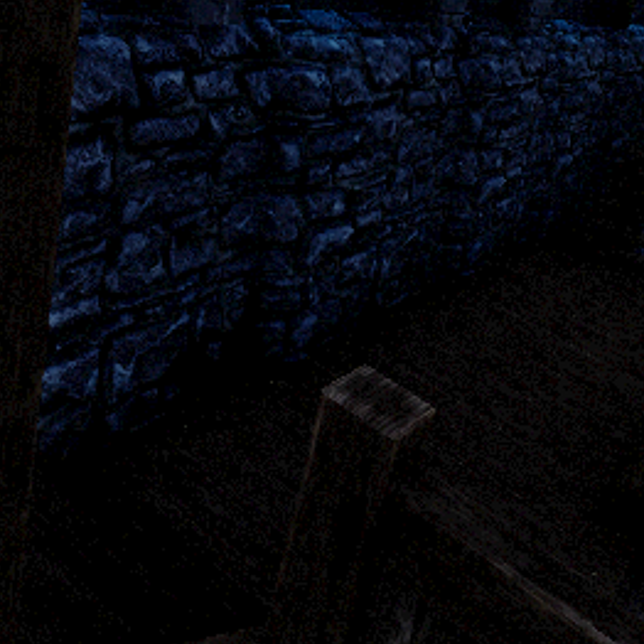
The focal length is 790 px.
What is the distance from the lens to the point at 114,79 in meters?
4.95

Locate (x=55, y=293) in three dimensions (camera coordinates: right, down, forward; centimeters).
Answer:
(-160, -23, 534)

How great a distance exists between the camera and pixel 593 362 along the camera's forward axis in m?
8.19

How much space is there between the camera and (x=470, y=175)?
28.8ft

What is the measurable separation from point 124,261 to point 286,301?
179 cm

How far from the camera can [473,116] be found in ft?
27.6

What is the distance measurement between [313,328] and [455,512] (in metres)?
6.08

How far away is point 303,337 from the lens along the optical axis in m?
7.32

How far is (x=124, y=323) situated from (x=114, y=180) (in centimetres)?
106

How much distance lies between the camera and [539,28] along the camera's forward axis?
893cm

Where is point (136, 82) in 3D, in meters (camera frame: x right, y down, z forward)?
(-1.18, -1.56, 5.19)

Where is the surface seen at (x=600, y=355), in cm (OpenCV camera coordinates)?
(302, 36, 835)

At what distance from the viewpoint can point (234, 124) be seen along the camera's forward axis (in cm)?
593

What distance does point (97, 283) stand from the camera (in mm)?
5524

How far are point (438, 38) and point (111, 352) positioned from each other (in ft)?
14.6

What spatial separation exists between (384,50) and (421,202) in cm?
200

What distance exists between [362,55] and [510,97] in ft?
8.94

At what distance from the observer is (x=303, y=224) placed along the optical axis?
6.81 m
